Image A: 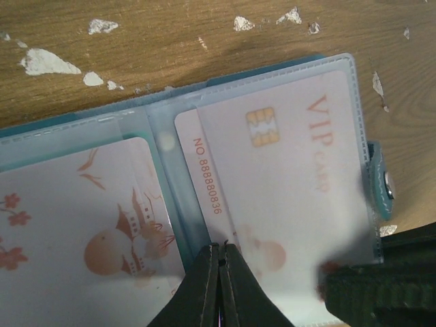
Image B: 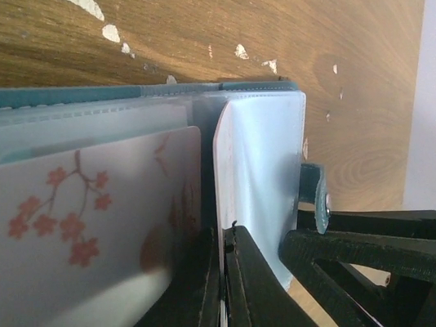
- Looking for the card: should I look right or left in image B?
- left
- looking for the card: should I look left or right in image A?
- right
